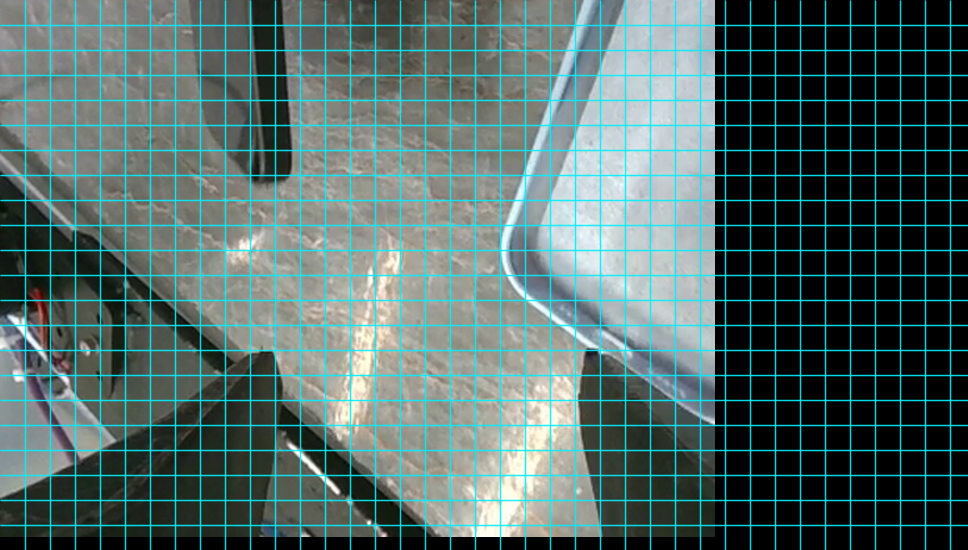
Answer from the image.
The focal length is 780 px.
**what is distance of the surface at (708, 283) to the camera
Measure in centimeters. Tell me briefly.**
17.3 cm or so.

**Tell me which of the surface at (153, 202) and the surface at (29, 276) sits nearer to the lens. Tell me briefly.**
That's the surface at (153, 202).

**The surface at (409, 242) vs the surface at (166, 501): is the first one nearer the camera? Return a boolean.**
false

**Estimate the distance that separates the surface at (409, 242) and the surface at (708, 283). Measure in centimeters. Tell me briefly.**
9.5 cm or so.

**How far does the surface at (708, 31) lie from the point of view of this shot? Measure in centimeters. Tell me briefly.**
About 15.6 cm.

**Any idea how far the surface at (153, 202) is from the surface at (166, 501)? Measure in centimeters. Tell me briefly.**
Approximately 27.0 cm.

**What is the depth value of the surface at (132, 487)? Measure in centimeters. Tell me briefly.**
It's about 8.8 cm away.

